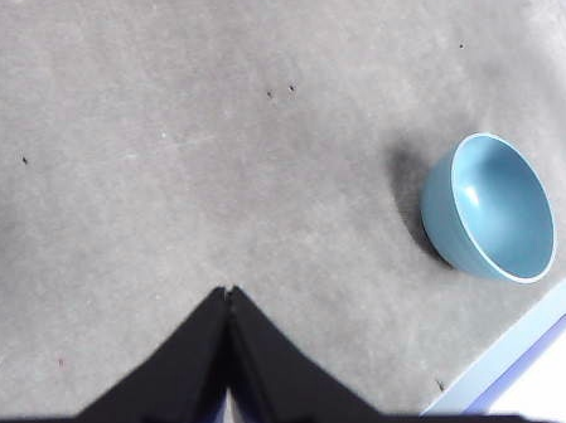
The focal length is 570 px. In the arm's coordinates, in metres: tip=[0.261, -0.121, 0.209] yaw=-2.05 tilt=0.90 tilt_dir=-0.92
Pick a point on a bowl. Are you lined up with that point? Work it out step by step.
Bowl: pixel (494, 209)
Where the gripper would land, going straight down: (38, 400)
Offset right in the image ≈ 0.363 m
Offset up in the image ≈ 0.168 m
Image right, in the arm's axes = (cos(yaw), sin(yaw)) = (cos(-2.05), sin(-2.05)) = (-0.461, -0.887)
Image up, in the arm's axes = (-sin(yaw), cos(yaw)) = (0.887, -0.461)
Move = offset right · image right + offset up · image up = 0.363 · (-0.461, -0.887) + 0.168 · (0.887, -0.461) = (-0.018, -0.399) m
Goal = tip + move = (0.261, -0.121) + (-0.018, -0.399) = (0.243, -0.520) m
Length of the move = √((-0.018)² + (-0.399)²) = 0.399 m
Lined up (within 0.02 m)? 0.399 ≥ 0.02, so no
